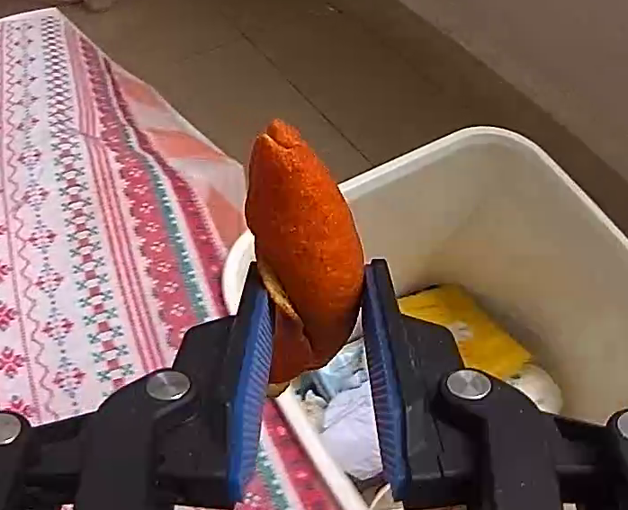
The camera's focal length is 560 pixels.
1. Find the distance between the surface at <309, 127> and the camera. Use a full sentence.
The picture puts the surface at <309, 127> at a depth of 707 millimeters.
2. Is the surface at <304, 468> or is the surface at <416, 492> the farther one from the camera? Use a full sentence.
Of the surface at <304, 468> and the surface at <416, 492>, the one with the larger depth is the surface at <304, 468>.
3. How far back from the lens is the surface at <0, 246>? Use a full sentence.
The surface at <0, 246> appears at a camera distance of 292 millimeters.
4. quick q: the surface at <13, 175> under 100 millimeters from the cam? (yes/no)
No
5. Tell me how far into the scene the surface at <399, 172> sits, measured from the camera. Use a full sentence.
The depth of the surface at <399, 172> is 336 millimeters.
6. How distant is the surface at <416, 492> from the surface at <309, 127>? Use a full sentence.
The 3D distance between the surface at <309, 127> and the surface at <416, 492> comes to 665 millimeters.
